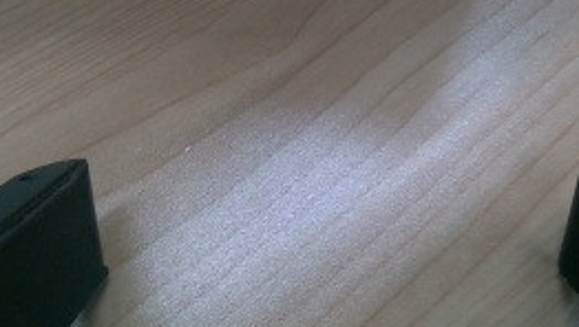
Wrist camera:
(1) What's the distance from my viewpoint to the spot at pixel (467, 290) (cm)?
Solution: 9.5 cm
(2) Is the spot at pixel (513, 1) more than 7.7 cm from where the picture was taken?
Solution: Yep
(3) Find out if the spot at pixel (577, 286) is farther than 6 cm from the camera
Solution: Yep
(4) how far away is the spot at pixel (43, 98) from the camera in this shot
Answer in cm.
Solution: 11.4 cm
